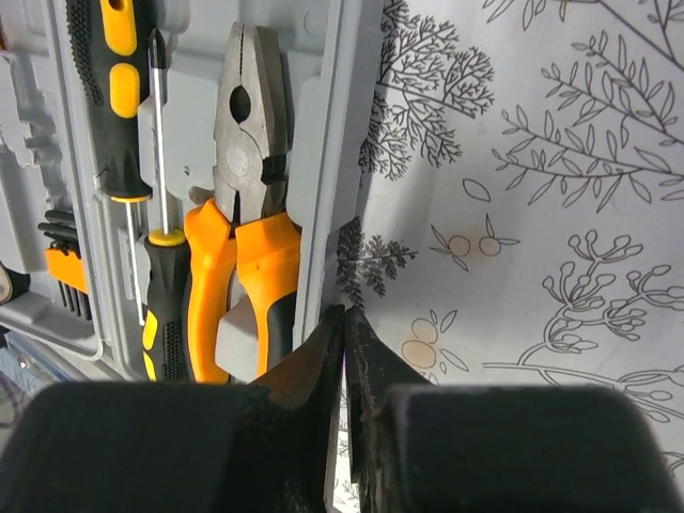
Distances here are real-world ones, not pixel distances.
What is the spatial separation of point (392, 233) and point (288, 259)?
0.114 ft

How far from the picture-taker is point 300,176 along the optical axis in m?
0.122

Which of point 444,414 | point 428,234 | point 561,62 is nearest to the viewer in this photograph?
point 444,414

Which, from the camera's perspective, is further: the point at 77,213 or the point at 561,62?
the point at 77,213

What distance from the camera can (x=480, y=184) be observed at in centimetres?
11.7

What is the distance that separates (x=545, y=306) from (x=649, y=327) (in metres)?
0.025

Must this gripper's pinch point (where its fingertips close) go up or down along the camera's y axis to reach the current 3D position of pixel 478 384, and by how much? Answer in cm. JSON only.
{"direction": "down", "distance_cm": 2.2}

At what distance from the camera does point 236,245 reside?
146 mm

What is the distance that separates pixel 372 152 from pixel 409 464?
0.365 ft

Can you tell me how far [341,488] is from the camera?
19.3cm

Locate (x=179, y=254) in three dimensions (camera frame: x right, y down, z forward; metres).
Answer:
(-0.067, -0.003, 0.167)

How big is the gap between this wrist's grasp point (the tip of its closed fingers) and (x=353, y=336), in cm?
3.9

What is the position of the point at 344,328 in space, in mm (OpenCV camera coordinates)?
(0, 20, 122)

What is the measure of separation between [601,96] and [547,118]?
0.012m

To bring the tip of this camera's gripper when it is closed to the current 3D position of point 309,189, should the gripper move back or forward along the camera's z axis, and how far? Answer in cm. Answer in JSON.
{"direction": "back", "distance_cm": 3.3}

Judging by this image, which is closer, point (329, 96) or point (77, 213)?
point (329, 96)

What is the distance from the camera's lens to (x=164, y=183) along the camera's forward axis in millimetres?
156

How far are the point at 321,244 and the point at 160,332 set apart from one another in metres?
0.100

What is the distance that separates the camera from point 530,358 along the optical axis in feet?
0.414

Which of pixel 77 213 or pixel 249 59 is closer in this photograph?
pixel 249 59

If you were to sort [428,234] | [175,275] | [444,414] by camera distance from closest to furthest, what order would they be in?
1. [444,414]
2. [428,234]
3. [175,275]

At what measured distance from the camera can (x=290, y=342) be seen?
0.459 ft

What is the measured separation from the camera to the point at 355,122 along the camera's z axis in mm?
113

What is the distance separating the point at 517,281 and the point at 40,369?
0.386 m

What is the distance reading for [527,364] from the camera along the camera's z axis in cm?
12.7

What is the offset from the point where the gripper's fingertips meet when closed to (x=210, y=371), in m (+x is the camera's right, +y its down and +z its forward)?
(-0.055, 0.026, 0.021)

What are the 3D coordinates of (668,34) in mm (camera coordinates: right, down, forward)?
(68, -48, 87)
